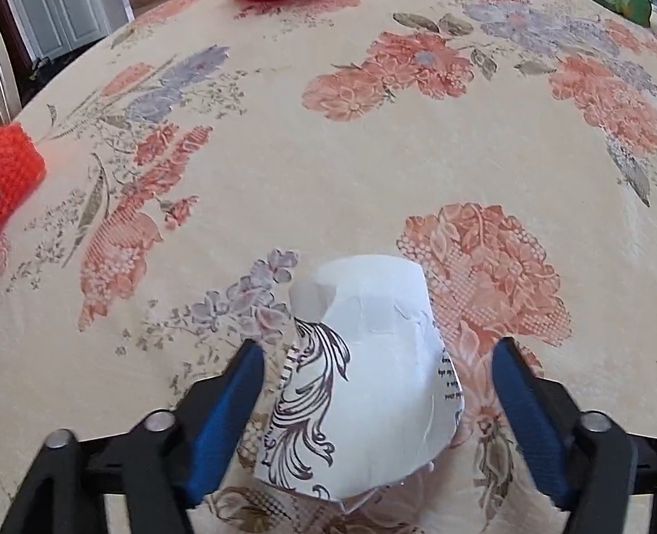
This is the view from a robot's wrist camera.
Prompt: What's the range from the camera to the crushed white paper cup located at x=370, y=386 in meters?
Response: 0.090 m.

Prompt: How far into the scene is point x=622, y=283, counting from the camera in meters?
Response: Close to 0.147 m.

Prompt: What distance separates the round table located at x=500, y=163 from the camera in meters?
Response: That's 0.194 m.

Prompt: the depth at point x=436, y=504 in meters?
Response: Its depth is about 0.113 m.

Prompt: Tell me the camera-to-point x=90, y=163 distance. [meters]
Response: The depth is 0.233 m.

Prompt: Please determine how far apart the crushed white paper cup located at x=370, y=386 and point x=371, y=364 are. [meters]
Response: Just about 0.006 m.

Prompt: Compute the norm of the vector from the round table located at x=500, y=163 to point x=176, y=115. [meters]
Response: My estimate is 0.222 m.

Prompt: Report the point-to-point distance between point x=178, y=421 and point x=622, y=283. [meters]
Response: 0.193 m or so.

